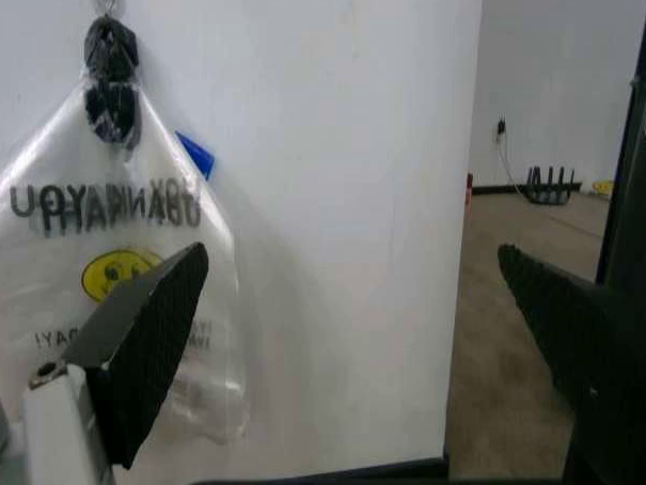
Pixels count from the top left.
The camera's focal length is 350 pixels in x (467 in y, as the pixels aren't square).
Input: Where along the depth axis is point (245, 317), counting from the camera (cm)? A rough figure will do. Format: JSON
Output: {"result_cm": 54}
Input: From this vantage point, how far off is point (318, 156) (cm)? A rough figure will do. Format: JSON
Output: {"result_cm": 51}
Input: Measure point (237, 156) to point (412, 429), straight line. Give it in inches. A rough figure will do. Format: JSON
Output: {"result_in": 19}
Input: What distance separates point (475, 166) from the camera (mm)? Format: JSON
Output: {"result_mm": 2547}
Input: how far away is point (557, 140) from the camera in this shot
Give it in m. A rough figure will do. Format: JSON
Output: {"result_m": 2.57}
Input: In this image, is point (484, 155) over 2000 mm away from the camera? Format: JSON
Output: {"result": true}
